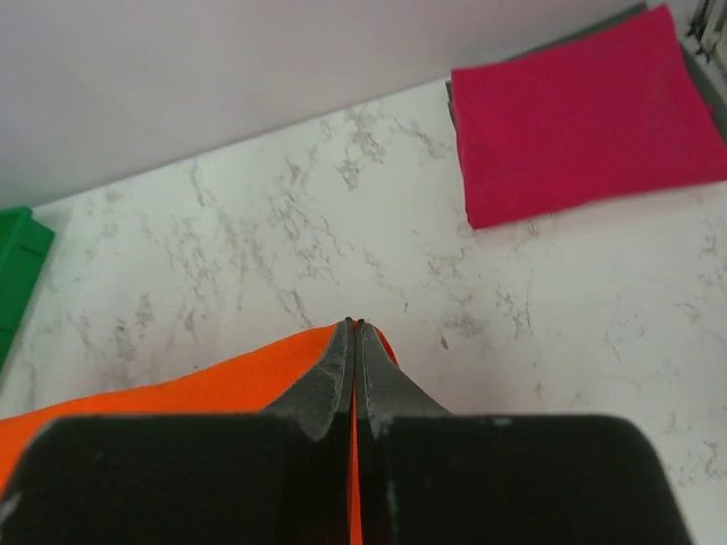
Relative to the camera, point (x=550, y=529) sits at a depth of 3 cm.
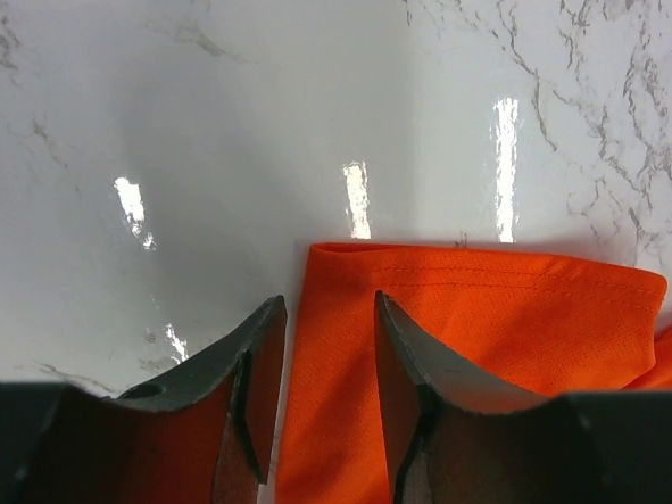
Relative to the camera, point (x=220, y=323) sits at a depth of 15 cm.
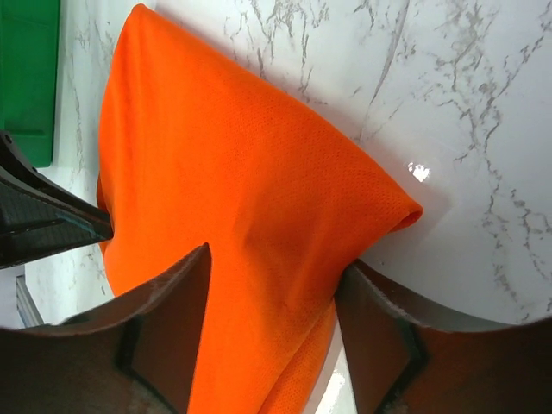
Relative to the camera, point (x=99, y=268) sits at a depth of 36 cm.
